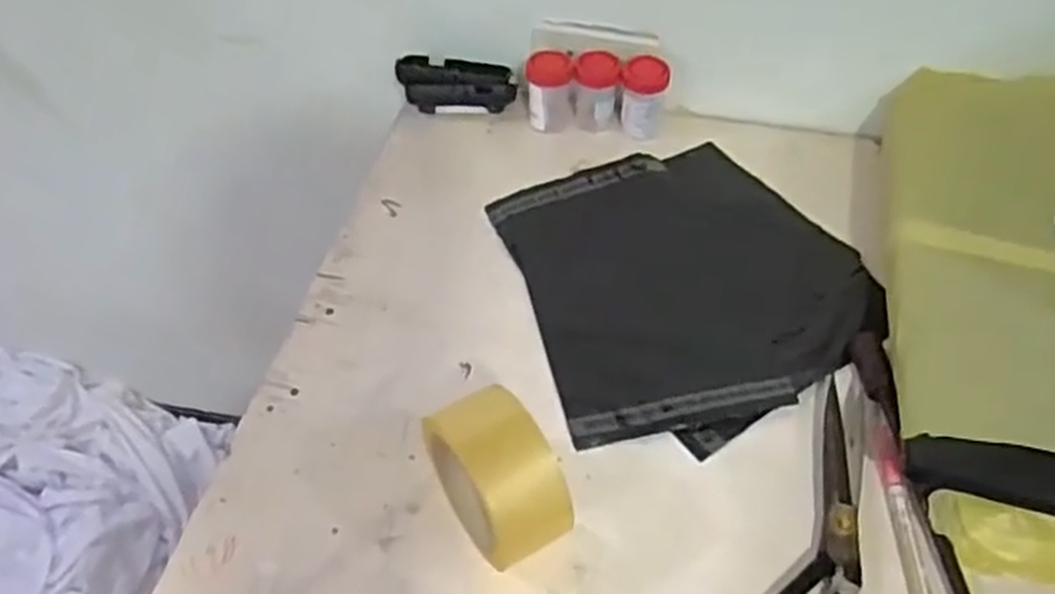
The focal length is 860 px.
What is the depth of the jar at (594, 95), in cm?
81.0
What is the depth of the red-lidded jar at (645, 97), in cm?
80.3
